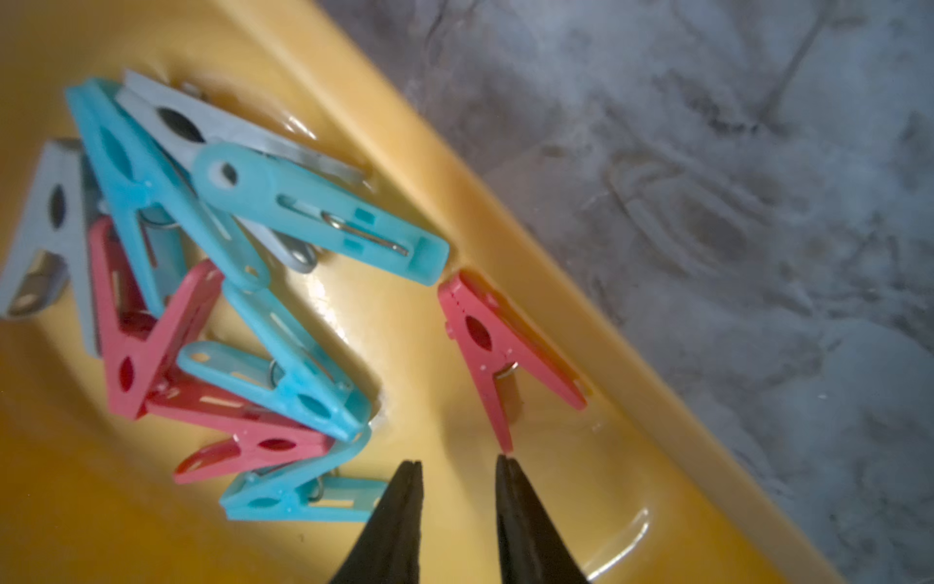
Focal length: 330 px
[INFO] depth reading for the lone red clothespin: 0.099m
[INFO] horizontal and vertical TCP correction for the lone red clothespin: 0.007m to the right, then 0.032m up
